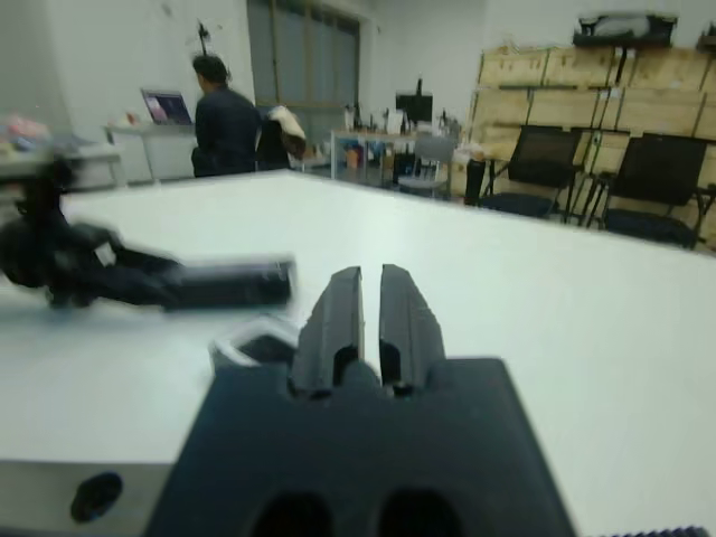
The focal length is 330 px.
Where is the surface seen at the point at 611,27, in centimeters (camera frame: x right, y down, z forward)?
(165.8, -178.2, 220.3)

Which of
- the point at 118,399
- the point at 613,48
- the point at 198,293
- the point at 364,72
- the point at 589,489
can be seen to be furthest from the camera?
the point at 364,72

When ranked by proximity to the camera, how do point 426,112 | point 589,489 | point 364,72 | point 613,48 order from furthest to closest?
point 364,72, point 426,112, point 613,48, point 589,489

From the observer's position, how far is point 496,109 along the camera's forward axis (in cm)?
293.3

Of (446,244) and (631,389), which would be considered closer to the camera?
(631,389)

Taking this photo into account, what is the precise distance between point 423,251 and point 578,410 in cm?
28.1

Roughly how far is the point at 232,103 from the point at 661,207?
2882 millimetres

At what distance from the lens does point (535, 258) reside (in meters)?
0.449

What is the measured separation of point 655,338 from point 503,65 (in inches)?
129.40

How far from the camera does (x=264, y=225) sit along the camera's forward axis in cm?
52.5

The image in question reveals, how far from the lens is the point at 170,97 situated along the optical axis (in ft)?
9.138

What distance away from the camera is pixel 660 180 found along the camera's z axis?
200.8 cm

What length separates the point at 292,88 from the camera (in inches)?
175.71

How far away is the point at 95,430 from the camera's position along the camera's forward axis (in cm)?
18.4

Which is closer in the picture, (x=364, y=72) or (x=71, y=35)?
(x=71, y=35)

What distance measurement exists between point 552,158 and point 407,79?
306.3 cm

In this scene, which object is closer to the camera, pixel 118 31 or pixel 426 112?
pixel 118 31

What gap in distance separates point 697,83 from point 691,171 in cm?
62.7

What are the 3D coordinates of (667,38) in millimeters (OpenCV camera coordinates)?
(1908, -1594, 2021)

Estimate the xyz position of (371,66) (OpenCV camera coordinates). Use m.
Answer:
(0.035, -3.329, 4.999)

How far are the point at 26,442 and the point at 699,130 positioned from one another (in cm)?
315.7

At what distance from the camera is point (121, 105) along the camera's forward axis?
306.7 cm

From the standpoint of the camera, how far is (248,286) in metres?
0.291
